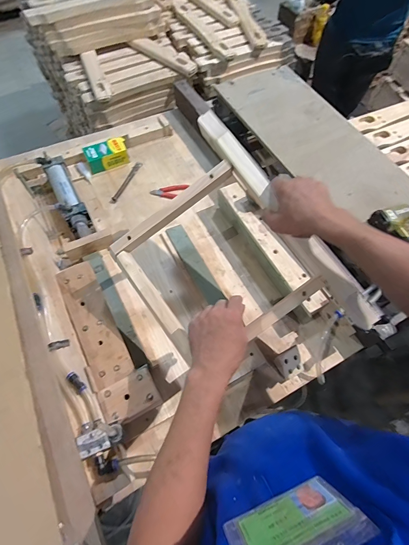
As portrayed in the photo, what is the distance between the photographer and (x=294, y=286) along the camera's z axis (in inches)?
26.88

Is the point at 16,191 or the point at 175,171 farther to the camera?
the point at 175,171

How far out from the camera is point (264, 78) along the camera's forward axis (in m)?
0.95

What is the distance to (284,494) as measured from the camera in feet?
0.91

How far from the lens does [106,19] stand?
3.922 feet

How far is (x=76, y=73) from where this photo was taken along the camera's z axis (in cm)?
121.6

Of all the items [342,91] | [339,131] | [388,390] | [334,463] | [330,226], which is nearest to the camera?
[334,463]

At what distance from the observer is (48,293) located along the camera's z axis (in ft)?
2.08

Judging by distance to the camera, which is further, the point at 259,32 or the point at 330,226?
the point at 259,32

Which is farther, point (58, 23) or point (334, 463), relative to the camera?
point (58, 23)

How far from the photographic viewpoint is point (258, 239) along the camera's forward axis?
28.70 inches

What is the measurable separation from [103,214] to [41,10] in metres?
0.93

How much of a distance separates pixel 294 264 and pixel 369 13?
3.971ft

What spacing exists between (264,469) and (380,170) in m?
0.75

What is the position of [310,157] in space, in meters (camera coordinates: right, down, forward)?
(0.276, -0.300, 0.769)

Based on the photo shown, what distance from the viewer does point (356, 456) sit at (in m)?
0.33

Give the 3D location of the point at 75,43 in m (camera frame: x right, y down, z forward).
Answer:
(-0.524, -0.932, 1.201)

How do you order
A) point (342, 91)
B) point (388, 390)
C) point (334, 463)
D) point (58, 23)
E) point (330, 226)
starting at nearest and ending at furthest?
point (334, 463)
point (330, 226)
point (58, 23)
point (388, 390)
point (342, 91)

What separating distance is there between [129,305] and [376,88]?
2387 millimetres

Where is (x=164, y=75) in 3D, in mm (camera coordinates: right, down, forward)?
(-171, -844, 1265)

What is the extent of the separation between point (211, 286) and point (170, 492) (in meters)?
0.45

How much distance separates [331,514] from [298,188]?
41.4cm

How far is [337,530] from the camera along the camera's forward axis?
217 millimetres
